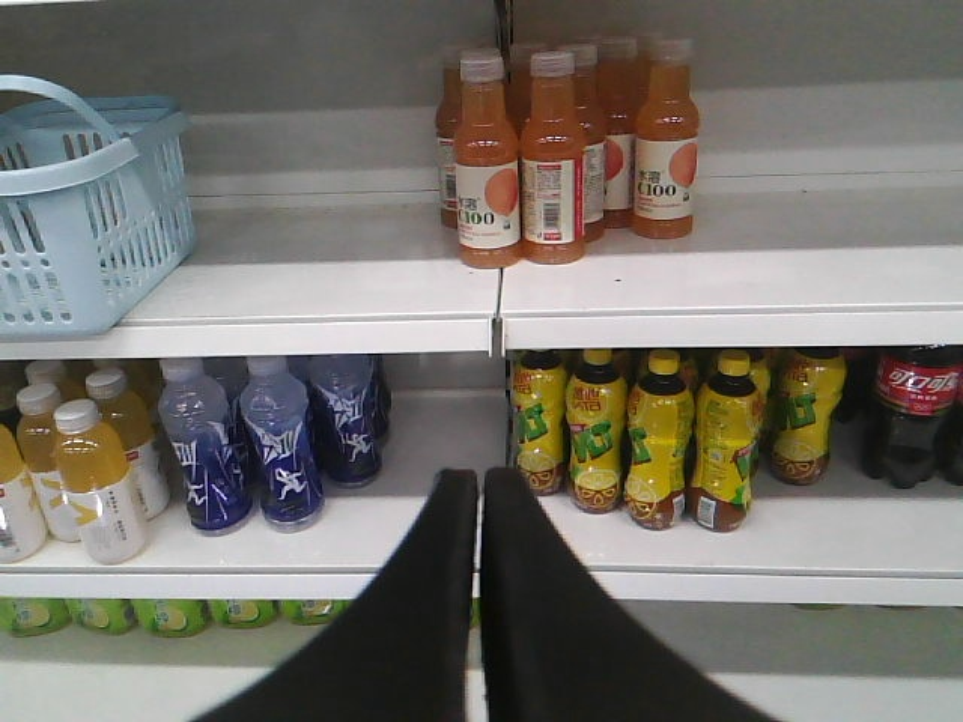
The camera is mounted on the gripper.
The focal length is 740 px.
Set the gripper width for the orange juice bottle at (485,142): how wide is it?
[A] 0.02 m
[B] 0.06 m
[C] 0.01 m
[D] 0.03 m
B
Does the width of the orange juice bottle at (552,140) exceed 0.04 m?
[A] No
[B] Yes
B
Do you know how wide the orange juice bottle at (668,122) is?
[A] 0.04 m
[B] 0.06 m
B
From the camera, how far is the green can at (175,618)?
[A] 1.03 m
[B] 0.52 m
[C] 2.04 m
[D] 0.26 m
A
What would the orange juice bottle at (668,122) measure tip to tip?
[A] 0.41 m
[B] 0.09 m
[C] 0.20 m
C
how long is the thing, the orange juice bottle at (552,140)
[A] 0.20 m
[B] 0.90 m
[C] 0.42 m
A
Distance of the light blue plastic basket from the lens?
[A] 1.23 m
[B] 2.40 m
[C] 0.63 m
C
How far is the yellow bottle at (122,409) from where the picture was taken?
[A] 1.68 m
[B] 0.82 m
B
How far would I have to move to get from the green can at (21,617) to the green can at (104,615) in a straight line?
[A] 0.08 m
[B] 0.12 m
B
